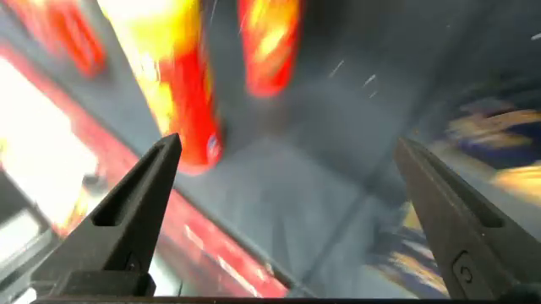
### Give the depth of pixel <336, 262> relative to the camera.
30.4 cm

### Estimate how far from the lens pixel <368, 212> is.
33.8 cm

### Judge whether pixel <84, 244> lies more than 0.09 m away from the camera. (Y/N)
N

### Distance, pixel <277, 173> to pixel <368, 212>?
12.2 cm

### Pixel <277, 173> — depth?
36.2 cm

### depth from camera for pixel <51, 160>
36.1 cm

